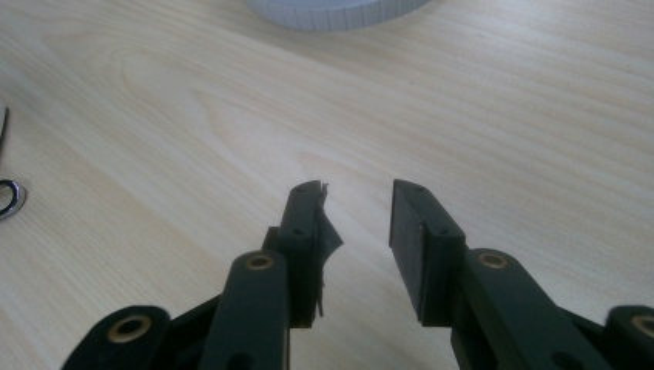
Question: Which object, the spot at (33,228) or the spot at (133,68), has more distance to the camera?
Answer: spot at (133,68)

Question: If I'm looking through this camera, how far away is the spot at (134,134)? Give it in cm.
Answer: 20

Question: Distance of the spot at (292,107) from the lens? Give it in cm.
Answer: 19

